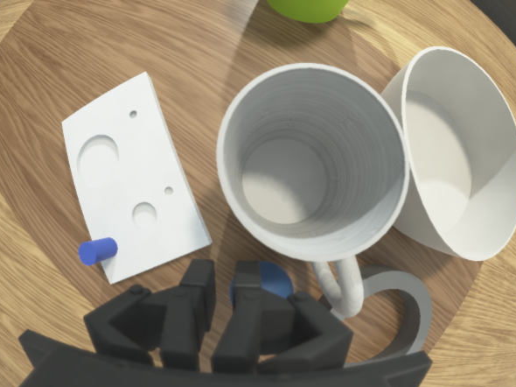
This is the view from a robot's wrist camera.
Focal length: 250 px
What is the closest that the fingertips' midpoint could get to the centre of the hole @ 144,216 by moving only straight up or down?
Roughly 6.3 cm
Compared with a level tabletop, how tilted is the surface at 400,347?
Roughly 90 deg
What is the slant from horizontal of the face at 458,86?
Roughly 84 deg
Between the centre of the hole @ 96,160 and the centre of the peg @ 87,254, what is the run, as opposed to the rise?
Roughly 6.2 cm
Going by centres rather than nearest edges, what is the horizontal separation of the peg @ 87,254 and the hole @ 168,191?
Roughly 5.9 cm
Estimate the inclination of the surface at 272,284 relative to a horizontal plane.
Roughly 36 deg
